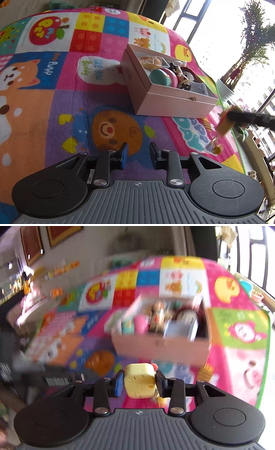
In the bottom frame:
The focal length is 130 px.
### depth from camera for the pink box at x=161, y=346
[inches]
9.3

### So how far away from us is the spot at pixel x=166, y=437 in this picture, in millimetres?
39

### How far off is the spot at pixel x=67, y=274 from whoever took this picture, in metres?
1.267

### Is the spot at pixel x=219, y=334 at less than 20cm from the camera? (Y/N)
N

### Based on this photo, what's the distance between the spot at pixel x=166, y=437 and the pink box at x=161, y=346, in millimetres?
202

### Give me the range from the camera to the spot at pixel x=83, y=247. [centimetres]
117.5

